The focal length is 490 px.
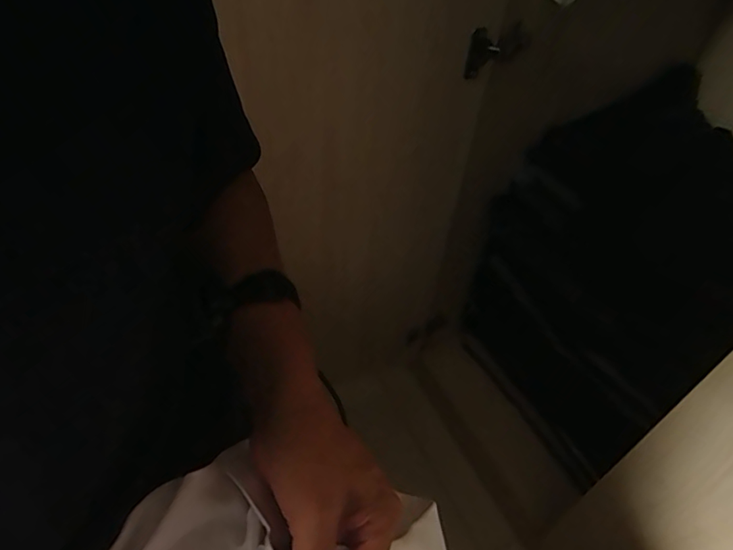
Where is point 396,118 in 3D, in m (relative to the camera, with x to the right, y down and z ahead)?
(0.039, -0.202, 0.626)

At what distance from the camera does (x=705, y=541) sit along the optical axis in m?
0.516

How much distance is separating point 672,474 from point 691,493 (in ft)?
0.080

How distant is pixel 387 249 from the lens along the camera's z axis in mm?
779

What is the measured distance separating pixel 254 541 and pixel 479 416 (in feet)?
2.466

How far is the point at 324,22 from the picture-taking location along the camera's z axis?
51.4 cm

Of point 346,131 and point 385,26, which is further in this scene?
point 346,131

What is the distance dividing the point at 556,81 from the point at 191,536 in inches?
28.27

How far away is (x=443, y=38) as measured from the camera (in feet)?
1.906

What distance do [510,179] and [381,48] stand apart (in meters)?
0.366

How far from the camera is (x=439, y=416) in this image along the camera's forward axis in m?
1.025

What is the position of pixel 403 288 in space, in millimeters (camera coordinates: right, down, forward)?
(66, 24, 871)

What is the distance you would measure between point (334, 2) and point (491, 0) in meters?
0.189

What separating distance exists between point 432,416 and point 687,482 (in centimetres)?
56.0

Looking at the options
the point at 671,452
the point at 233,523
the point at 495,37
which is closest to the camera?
the point at 233,523

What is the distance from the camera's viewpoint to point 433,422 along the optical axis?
103.7cm

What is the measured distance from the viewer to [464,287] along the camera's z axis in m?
0.972

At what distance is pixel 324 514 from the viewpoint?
26.1 cm

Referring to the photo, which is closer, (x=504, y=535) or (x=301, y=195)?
(x=301, y=195)

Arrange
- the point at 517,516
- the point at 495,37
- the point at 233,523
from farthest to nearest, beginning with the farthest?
1. the point at 517,516
2. the point at 495,37
3. the point at 233,523

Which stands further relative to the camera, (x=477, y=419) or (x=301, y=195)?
(x=477, y=419)

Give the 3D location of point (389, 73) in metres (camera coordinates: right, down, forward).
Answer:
(0.028, -0.244, 0.587)

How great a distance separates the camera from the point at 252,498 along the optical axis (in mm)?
303
